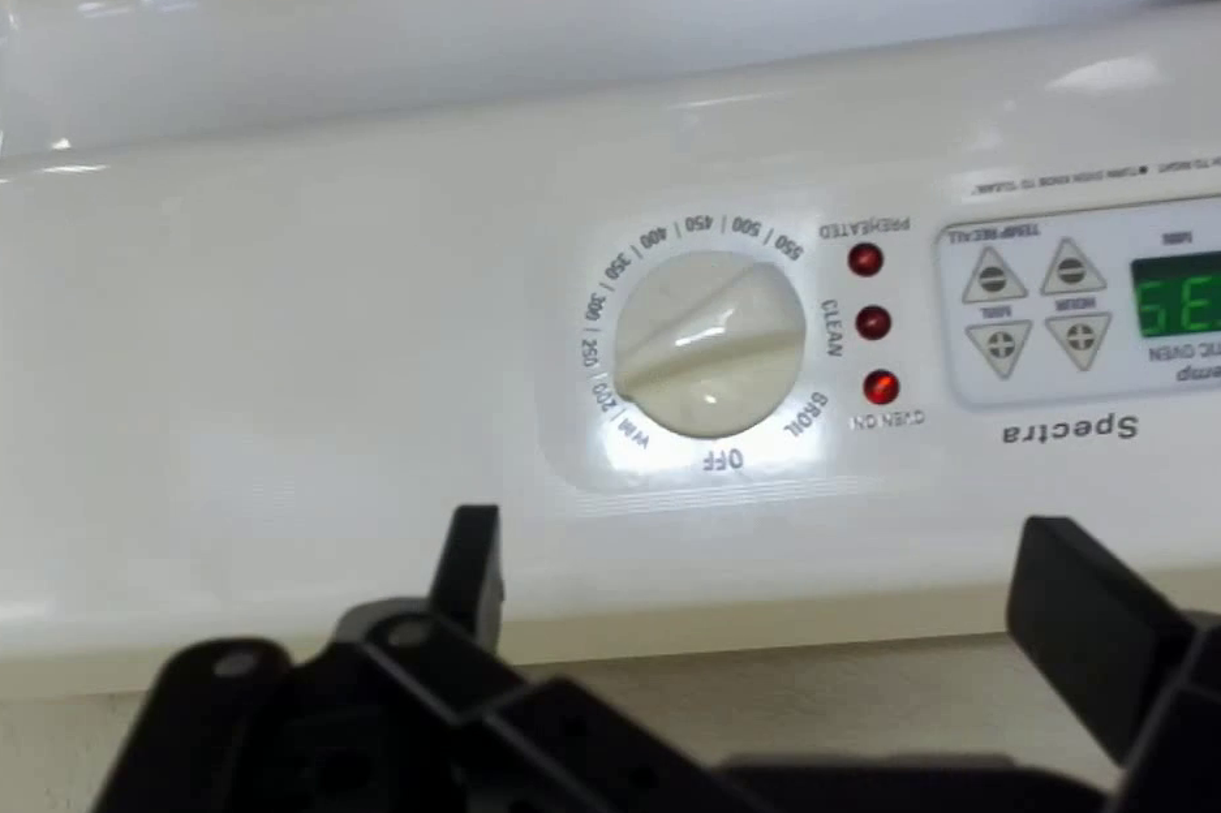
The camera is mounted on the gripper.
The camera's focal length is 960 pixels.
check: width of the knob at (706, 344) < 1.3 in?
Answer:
nope
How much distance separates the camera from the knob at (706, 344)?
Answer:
Estimated at 25.8 cm.
